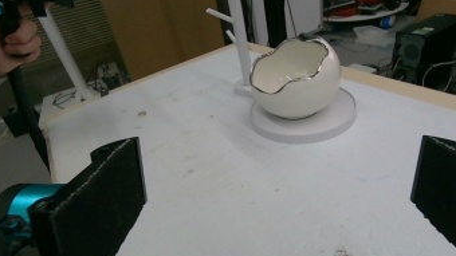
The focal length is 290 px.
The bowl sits 0.469 m from the camera.
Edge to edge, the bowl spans 0.127 m.
